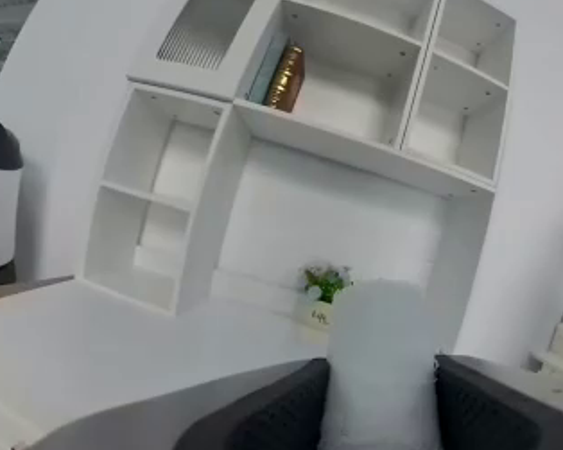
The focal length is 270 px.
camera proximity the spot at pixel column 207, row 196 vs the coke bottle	can't see any coke bottle
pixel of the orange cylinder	not in this picture
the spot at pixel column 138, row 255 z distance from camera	88cm
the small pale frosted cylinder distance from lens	8cm
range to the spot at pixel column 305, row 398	8cm
